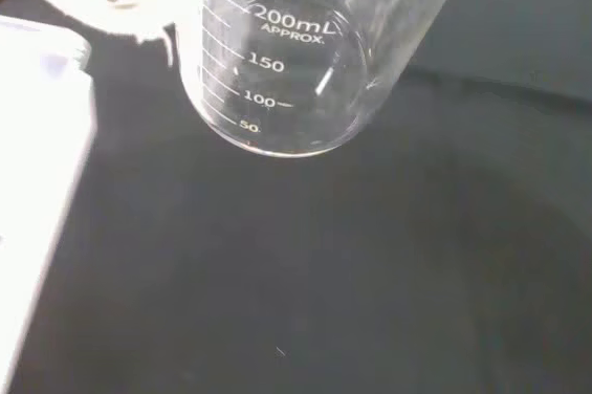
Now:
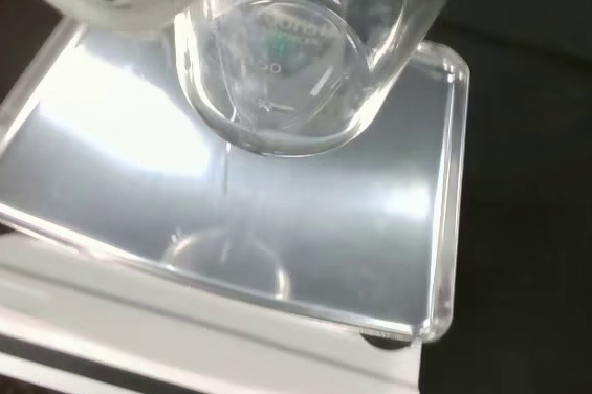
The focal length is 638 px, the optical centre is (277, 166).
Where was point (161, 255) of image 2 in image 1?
out of view
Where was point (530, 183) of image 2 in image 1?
[189, 136]
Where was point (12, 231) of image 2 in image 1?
out of view
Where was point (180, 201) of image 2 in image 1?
out of view
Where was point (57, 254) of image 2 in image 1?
out of view
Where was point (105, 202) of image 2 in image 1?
out of view
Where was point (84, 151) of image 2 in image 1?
out of view
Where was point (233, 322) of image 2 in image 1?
out of view
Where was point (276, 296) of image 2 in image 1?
out of view
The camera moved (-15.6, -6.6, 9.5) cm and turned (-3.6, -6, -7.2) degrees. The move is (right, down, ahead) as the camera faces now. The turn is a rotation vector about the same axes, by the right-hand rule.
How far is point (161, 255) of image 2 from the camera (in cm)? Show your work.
Same point in image 1: out of view, so can't triangulate
Estimated depth ≈ 23.4 cm
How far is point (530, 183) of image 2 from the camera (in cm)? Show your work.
Same point in image 1: (189, 136)
Lens distortion: small
With the camera's turn undone = (189, 136) rotated by (3.6, 6, 7.2) degrees = (263, 90)
Disparity in x = 263 - 530 = -267 px
Pixels from centre = 263 - 277 = -14 px
Depth = (focal length · move right - pixels from centre · move ahead) / disparity = (638 · (-15.6) - (-14) · 9.5) / (-267) = (-9952.8 - (-133)) / (-267) = -9819.8 / (-267) = 36.8 cm
